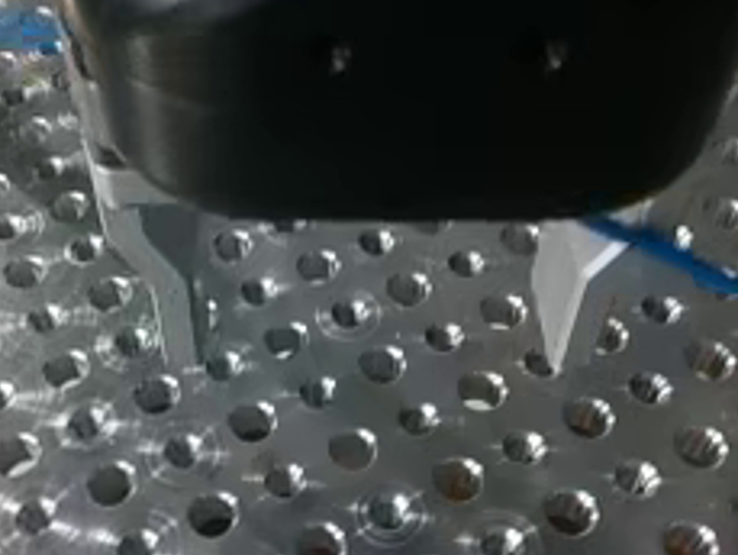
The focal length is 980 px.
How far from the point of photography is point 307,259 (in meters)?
0.211

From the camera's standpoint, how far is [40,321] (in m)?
0.202

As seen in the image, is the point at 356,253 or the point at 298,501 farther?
the point at 356,253

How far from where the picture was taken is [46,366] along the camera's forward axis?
193mm

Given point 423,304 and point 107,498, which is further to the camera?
point 423,304

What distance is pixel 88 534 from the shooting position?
0.171 m

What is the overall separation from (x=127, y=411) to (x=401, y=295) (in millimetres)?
61

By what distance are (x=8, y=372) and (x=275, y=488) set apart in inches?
2.36

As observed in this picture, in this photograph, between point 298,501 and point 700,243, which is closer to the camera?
point 298,501

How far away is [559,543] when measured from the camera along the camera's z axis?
6.75 inches

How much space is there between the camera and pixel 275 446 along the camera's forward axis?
0.182m

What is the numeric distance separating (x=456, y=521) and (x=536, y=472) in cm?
1.8

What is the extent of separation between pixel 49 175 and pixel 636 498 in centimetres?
14.8

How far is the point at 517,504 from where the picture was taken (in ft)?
0.578

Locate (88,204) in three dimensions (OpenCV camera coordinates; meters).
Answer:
(-0.064, -0.017, 0.220)

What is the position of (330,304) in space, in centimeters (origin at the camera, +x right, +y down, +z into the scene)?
(-0.8, 0.6, 20.4)

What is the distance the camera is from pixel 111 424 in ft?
0.607

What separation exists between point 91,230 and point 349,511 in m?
0.088

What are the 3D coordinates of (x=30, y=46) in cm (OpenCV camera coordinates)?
(-8.9, -6.1, 25.6)

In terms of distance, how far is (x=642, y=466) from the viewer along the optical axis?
0.596ft

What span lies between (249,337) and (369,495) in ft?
0.139
